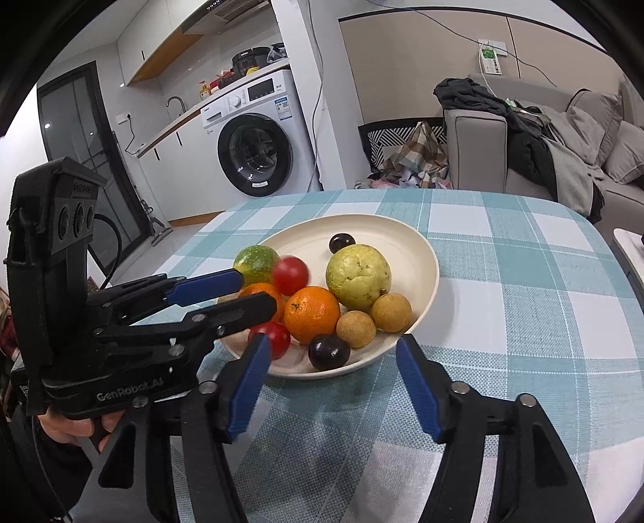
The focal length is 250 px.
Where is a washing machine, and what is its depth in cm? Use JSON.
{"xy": [256, 126], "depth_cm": 98.5}
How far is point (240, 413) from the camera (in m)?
0.069
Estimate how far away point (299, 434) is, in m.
0.132
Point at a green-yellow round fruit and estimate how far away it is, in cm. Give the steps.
Position in the image: (358, 273)
Edge pixels: (336, 297), (380, 253)
Size in pixels = √((380 - 336)² + (297 - 253)²) = 62 px
Real size ≈ 4.3 cm
Distance from the camera = focal length × real size / size in pixels = 250 × 4.3 / 62 = 17.3 cm
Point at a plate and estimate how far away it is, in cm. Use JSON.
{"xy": [407, 251], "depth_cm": 22.4}
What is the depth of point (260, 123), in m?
0.968
